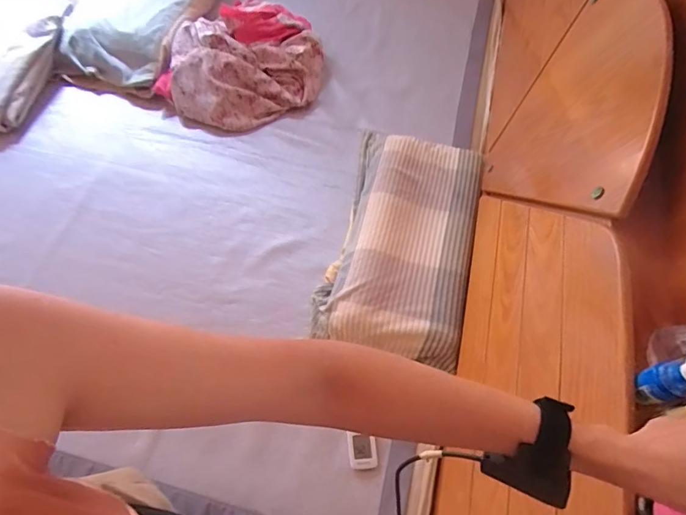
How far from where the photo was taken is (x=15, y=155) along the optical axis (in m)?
1.20

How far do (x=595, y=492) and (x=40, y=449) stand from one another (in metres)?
0.56

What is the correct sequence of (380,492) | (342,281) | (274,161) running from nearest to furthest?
(380,492), (342,281), (274,161)

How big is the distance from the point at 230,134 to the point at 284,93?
8.03 inches

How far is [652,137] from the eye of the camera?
0.67m

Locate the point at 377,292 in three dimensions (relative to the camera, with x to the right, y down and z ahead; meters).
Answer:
(0.072, 0.075, 0.947)

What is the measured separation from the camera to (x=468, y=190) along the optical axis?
3.584ft

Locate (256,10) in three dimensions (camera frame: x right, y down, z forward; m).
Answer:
(-0.273, -0.775, 1.399)

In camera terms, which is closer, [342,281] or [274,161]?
[342,281]

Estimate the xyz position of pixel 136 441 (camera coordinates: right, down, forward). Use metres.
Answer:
(-0.417, 0.369, 0.866)

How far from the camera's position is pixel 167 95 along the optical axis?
1252 millimetres

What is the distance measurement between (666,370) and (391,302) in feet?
1.66

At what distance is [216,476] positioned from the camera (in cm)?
83.7

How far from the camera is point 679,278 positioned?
60.8 centimetres

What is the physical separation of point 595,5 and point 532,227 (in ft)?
1.69

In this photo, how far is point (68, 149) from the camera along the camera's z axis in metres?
1.22

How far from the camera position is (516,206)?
2.992 feet

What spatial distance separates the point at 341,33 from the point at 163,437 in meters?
1.38

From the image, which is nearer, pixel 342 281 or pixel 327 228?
pixel 342 281

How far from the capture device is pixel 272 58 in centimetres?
130.0

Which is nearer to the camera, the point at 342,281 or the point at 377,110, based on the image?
the point at 342,281

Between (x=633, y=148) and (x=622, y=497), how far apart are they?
48.5cm

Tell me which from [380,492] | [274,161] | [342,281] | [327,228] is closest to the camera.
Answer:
[380,492]
